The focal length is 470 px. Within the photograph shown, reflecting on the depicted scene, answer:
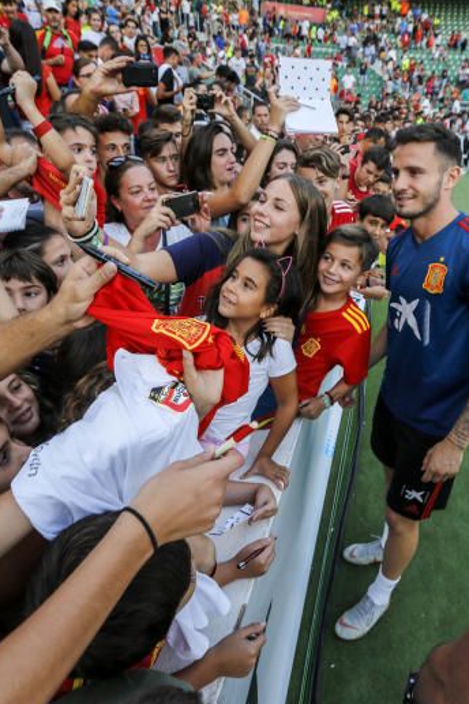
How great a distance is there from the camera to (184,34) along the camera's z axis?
14.9 meters

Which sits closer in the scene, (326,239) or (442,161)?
(442,161)

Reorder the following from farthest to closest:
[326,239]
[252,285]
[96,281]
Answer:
[326,239] > [252,285] > [96,281]

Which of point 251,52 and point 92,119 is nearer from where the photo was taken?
point 92,119

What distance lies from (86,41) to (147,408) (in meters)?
6.59

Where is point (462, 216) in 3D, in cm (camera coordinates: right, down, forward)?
(94, -56, 185)

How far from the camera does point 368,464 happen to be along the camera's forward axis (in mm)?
3271

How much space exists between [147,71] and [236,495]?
8.14 feet

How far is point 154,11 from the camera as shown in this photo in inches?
556

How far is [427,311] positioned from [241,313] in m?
0.77

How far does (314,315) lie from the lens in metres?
2.34

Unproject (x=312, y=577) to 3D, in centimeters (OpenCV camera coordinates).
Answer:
(41, 116, 251)

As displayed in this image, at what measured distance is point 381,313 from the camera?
524cm

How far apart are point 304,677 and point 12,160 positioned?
303cm

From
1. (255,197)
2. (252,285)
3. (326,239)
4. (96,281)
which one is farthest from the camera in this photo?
(255,197)

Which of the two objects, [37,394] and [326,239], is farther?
[326,239]

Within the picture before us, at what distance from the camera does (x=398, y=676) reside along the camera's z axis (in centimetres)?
214

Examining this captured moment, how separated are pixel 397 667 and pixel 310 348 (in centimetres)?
147

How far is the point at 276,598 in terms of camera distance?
1.92m

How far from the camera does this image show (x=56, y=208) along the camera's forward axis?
2.64 metres

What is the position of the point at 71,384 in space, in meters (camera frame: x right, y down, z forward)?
(-0.65, 0.12, 1.93)

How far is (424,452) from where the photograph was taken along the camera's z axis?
2.10m

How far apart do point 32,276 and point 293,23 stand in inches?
1037
